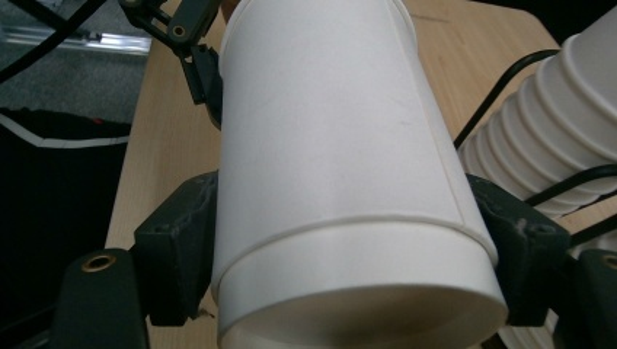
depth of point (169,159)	0.26 metres
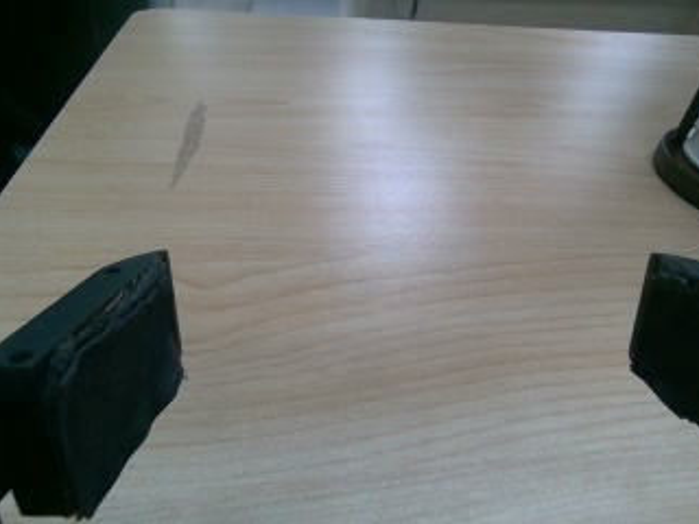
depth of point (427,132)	0.28 metres
